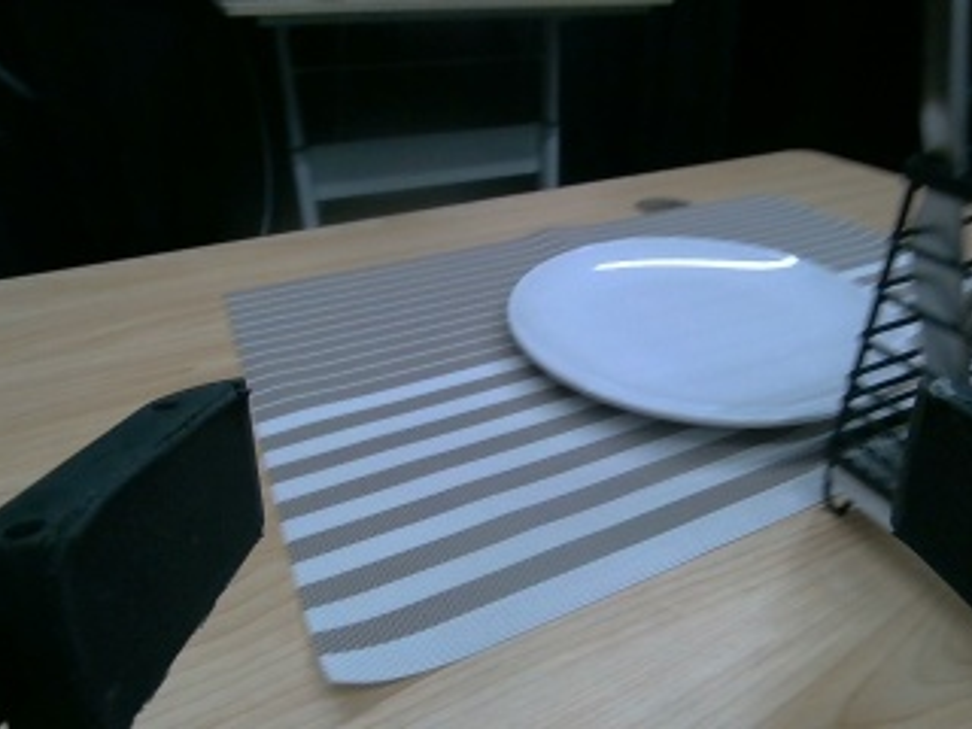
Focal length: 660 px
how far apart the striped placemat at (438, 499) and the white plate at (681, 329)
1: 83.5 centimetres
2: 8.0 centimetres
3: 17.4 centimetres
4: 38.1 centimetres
3
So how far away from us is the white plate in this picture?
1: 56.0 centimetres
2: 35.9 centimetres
2
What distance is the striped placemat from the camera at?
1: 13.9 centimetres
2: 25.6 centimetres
2
